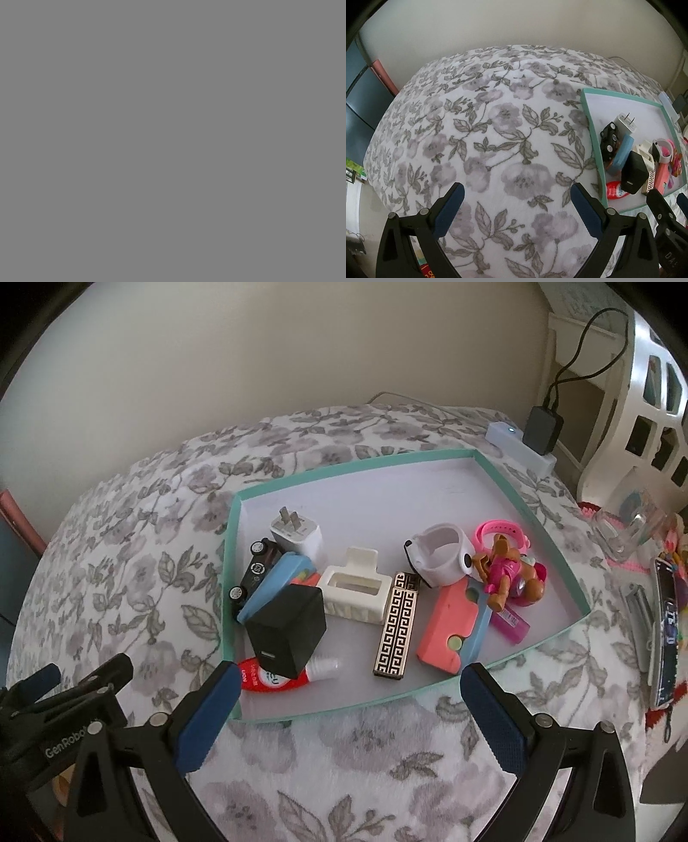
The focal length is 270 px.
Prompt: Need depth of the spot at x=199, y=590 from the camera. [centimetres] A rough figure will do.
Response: 24

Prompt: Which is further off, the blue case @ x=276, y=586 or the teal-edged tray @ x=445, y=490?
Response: teal-edged tray

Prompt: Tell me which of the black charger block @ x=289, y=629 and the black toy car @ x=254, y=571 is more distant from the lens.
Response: black toy car

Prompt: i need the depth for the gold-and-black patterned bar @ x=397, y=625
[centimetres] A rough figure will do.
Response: 18

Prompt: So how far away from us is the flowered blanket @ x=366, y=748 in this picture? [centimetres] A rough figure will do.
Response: 16

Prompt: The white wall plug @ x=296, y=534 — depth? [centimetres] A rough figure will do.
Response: 20

